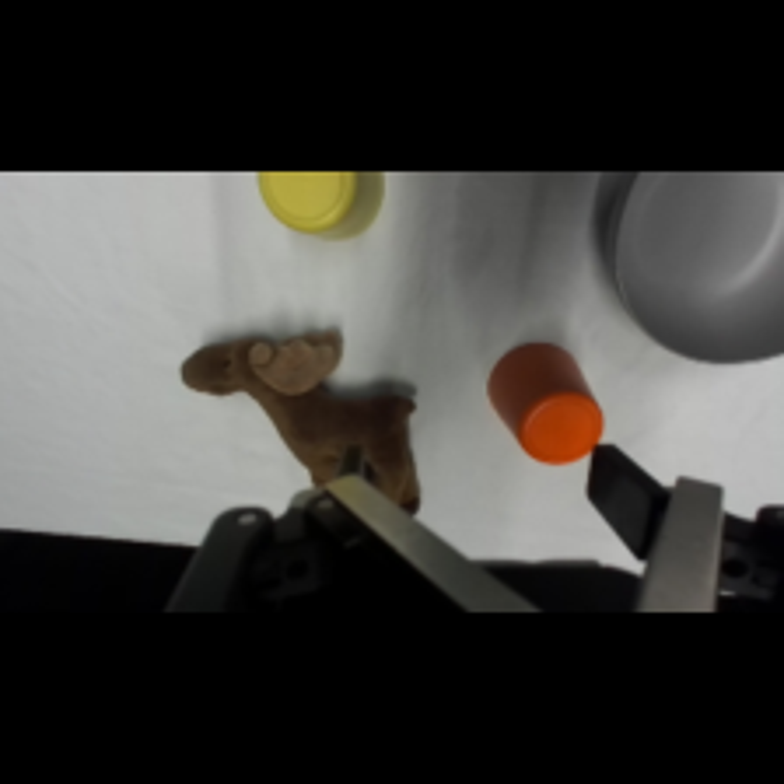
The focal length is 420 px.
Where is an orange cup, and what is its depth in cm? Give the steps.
Pixel: (544, 404)
Edges: (519, 352), (573, 461)
Size in pixels = √((573 - 519)² + (461 - 352)²) = 122 px
Physical size ≈ 9.3 cm
Distance from the camera = focal length × physical size / size in pixels = 420 × 9.3 / 122 = 32.0 cm
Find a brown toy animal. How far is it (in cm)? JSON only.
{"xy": [316, 407], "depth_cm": 33.7}
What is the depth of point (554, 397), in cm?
29.0
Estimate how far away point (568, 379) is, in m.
0.304
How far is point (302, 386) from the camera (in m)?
0.311
